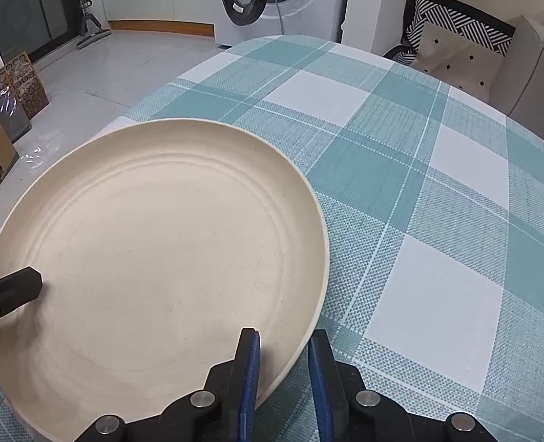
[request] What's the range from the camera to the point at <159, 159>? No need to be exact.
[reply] I'd estimate 20 centimeters.
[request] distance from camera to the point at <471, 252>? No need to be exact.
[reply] Around 17 centimeters.
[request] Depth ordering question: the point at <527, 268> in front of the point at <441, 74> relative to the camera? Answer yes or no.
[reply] Yes.
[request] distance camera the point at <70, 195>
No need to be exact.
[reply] Roughly 18 centimeters.
